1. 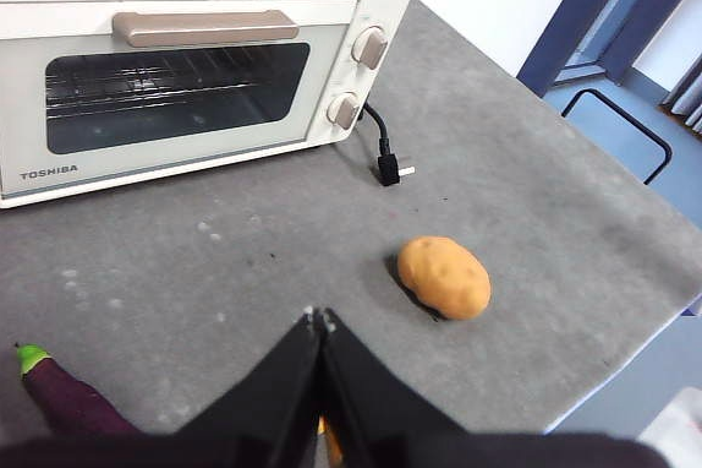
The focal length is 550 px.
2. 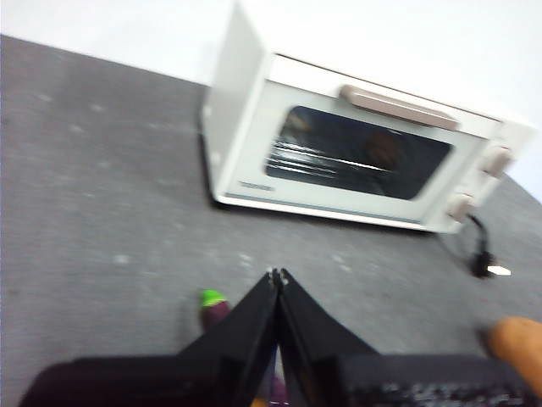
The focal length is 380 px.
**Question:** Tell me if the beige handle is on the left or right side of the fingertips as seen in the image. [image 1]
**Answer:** left

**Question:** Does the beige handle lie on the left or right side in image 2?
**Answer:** right

